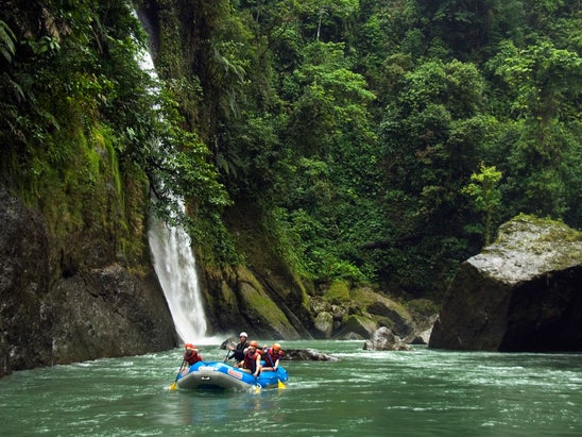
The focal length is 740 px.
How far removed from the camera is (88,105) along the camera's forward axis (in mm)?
17006

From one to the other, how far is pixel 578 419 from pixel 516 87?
31.4 m

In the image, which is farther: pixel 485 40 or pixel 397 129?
pixel 485 40

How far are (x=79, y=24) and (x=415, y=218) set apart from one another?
26735 mm

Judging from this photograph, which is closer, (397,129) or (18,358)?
(18,358)

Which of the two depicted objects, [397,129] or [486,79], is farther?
[486,79]

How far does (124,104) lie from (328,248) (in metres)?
20.4

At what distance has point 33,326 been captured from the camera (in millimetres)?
13735

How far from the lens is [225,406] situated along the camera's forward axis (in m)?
10.5

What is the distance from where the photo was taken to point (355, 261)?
126 feet

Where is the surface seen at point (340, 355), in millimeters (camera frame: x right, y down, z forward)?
(1311, 3633, 19675)

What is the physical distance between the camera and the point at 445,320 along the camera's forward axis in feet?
72.6

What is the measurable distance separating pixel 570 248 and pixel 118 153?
12731 millimetres

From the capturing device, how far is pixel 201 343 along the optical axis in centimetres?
2271

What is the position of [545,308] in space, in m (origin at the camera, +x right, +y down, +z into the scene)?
(7.02, 2.49, 20.32)

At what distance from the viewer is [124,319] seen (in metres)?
17.5

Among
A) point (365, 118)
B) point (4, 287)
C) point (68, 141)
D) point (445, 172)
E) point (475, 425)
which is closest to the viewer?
point (475, 425)

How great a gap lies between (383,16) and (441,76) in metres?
15.1

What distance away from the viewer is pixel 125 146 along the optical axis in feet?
61.7

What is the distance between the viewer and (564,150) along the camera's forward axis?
118 ft

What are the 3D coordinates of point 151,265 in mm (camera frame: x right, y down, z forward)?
(-3815, 1278, 20424)

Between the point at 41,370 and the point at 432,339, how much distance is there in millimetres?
12861

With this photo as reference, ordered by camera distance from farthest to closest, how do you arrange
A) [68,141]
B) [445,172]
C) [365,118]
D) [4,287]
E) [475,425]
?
[365,118] → [445,172] → [68,141] → [4,287] → [475,425]
